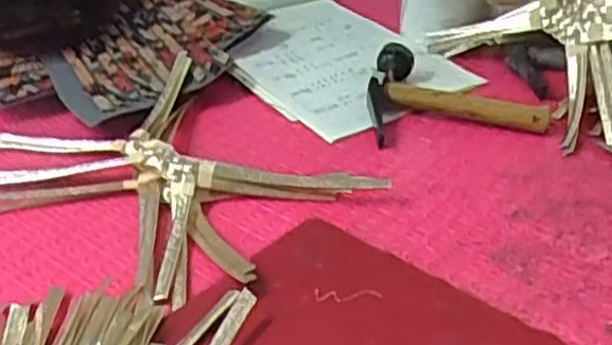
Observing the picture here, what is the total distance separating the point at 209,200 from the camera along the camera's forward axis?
0.55m

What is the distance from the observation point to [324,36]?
0.79m

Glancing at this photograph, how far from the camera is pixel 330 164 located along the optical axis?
60.3 cm

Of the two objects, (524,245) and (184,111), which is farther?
(184,111)

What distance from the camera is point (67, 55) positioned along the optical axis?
2.221 feet

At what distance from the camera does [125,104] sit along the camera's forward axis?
63.1 centimetres

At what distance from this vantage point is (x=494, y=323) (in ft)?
1.38

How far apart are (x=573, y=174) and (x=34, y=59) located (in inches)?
18.48

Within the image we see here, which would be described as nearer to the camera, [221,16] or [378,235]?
[378,235]

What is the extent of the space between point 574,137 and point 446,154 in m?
0.10

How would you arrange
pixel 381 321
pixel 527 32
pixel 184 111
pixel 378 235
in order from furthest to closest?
pixel 527 32
pixel 184 111
pixel 378 235
pixel 381 321

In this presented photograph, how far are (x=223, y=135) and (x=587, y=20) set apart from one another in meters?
0.34

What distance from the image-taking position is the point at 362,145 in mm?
616

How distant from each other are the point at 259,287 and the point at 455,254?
14.4cm

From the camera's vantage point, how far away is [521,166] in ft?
1.95

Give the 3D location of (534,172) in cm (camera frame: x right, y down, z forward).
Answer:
(17.9, 0.0, 58.8)

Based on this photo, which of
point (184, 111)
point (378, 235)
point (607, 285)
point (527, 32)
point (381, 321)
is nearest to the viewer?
point (381, 321)

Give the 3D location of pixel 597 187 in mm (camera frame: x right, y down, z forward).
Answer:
(221, 11, 569)

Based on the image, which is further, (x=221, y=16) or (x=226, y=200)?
(x=221, y=16)

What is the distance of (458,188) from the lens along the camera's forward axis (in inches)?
22.13

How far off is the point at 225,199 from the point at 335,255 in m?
0.12

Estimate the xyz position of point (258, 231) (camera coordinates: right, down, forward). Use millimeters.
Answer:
(-34, 42, 522)

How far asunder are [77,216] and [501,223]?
0.30 m
